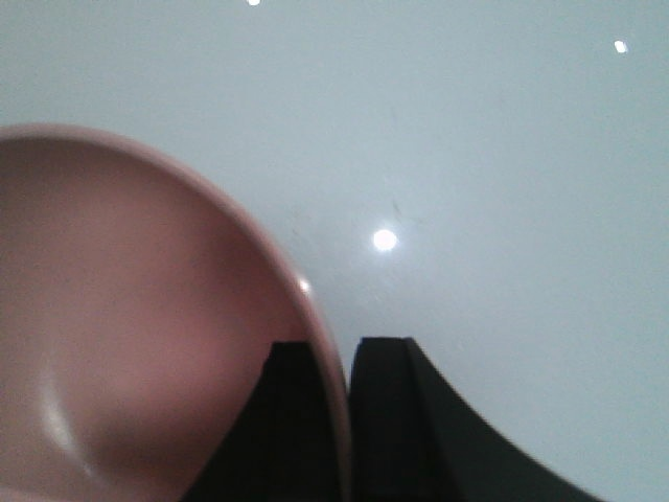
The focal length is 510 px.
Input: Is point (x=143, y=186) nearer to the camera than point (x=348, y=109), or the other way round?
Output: Point (x=143, y=186)
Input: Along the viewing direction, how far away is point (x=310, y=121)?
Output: 17 inches
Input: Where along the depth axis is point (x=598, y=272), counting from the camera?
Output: 13 inches
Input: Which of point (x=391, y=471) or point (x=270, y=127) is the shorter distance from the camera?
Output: Point (x=391, y=471)
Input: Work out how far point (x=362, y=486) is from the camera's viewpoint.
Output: 3 inches
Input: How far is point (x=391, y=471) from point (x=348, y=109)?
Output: 15 inches
